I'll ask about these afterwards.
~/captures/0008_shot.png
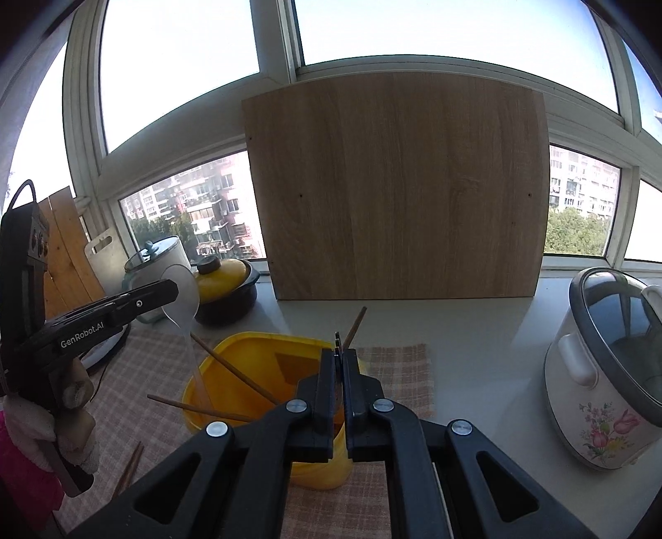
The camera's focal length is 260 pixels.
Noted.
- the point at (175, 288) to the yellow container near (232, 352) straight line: 88 millimetres
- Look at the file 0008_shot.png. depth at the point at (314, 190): 412 millimetres
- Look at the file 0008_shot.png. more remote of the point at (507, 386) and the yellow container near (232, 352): the point at (507, 386)
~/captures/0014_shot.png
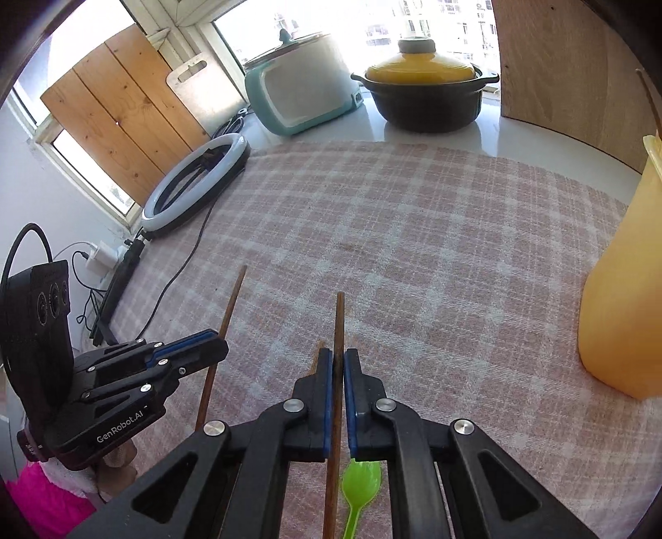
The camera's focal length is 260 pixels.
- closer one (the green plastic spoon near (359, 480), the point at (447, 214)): the green plastic spoon near (359, 480)
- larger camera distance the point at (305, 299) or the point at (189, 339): the point at (305, 299)
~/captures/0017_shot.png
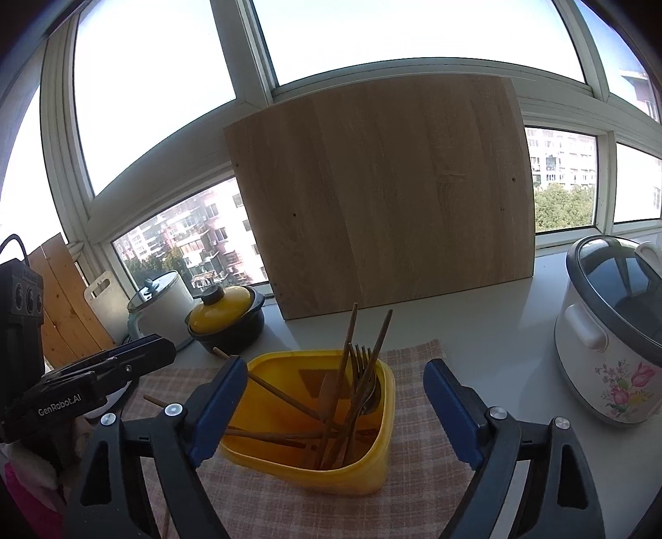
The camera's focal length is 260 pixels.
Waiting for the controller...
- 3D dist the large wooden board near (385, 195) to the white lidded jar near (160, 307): 525 millimetres
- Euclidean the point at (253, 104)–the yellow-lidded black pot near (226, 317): 410 millimetres
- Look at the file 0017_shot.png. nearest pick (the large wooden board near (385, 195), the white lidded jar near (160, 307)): the large wooden board
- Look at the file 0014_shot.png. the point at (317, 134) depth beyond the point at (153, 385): 231 millimetres
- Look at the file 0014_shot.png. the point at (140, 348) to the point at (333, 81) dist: 419 millimetres
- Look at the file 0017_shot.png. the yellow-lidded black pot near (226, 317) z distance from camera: 444 millimetres
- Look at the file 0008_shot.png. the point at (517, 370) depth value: 294 millimetres
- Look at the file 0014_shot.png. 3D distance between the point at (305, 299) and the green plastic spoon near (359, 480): 146 millimetres
